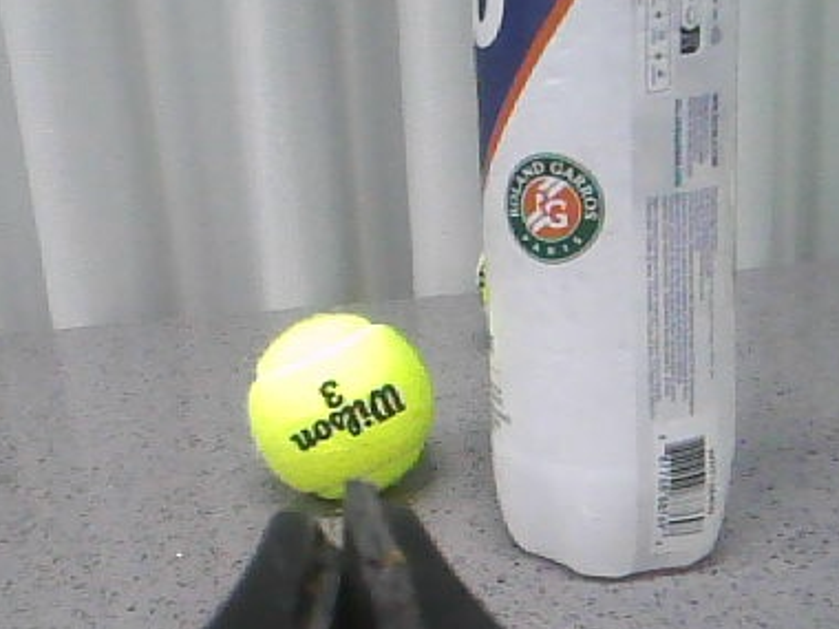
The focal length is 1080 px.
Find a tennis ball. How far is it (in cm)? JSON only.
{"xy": [343, 387], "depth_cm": 37.0}
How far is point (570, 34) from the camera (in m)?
0.28
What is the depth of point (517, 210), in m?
0.30
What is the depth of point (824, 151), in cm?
67.4
